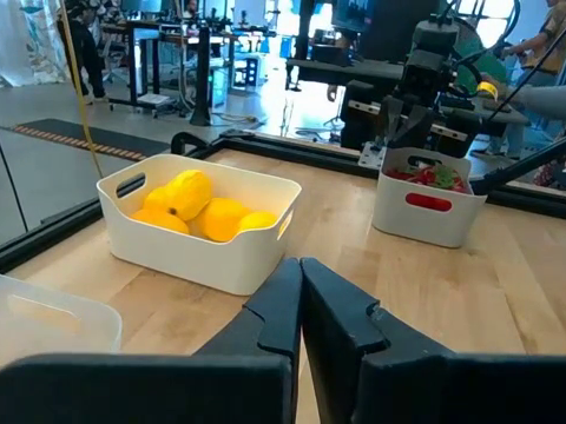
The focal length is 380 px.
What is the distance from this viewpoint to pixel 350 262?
0.462 meters

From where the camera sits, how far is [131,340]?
1.008 feet

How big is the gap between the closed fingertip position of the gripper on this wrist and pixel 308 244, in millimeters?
379

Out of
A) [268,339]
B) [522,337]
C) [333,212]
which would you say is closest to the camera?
[268,339]

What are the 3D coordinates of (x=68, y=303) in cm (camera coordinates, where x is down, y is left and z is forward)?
(5.7, 13.3, 22.8)

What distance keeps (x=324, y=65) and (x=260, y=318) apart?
4.396 ft

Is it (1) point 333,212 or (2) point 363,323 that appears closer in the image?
(2) point 363,323

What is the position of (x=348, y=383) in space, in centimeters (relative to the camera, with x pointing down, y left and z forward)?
(2.8, -1.1, 6.3)

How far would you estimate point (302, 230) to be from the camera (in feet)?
1.700

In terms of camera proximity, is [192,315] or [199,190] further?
[199,190]

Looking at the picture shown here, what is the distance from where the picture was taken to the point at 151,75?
452.4 cm

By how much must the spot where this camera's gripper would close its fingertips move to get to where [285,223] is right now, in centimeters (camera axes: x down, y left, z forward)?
(-0.8, 0.2, 30.8)

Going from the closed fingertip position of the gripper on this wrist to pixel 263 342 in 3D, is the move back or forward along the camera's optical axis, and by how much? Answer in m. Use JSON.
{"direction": "back", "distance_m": 0.049}

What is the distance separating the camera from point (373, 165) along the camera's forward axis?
745 millimetres

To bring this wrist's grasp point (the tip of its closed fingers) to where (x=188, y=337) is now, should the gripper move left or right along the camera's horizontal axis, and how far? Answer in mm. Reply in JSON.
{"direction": "left", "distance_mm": 85}

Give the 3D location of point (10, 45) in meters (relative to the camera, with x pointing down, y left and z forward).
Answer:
(-1.913, 3.128, 4.195)

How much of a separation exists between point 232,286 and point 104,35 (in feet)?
14.603

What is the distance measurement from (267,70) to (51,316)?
4914 millimetres

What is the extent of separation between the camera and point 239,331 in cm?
6.5

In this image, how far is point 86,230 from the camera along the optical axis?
44.7 centimetres

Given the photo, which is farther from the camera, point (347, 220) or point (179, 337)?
point (347, 220)

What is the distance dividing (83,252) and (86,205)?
8.5cm

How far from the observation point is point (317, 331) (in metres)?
0.081

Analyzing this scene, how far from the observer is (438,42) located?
55.1cm

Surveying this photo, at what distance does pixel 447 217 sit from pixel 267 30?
14.130 ft

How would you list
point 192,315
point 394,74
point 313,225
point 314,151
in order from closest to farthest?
1. point 192,315
2. point 313,225
3. point 314,151
4. point 394,74

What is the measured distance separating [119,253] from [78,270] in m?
0.043
